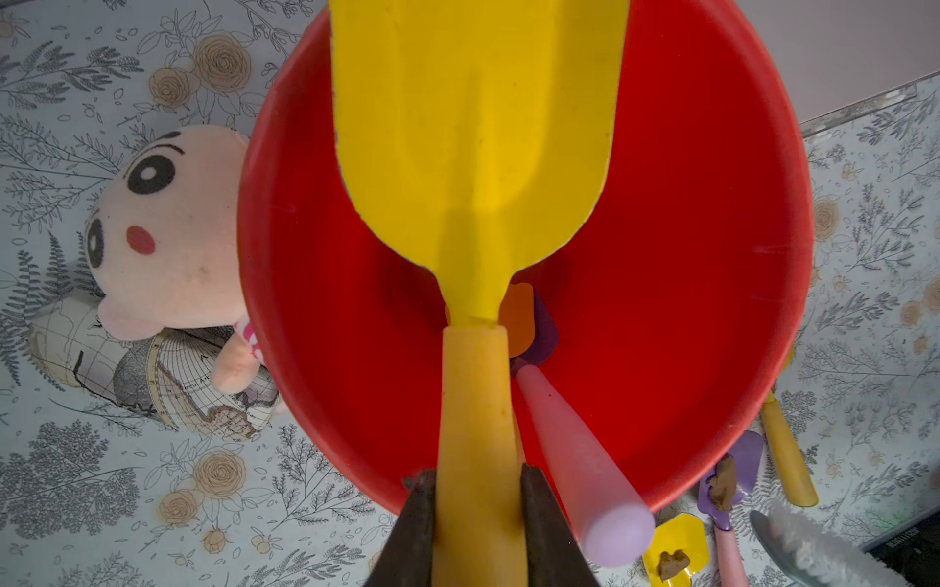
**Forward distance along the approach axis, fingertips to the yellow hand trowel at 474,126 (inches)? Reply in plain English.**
Along where the gripper points, the separation between its tips and the yellow hand trowel at 474,126 is 1.6 inches.

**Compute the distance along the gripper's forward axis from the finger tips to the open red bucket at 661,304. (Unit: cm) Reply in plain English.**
Looking down the gripper's axis, the fingertips are behind the open red bucket at 661,304 by 9.9 centimeters.

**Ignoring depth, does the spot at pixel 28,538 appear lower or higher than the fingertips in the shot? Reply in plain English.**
In the shot, the spot at pixel 28,538 appears lower than the fingertips.

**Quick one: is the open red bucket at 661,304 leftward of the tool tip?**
no

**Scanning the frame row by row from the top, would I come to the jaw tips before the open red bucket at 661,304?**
No.

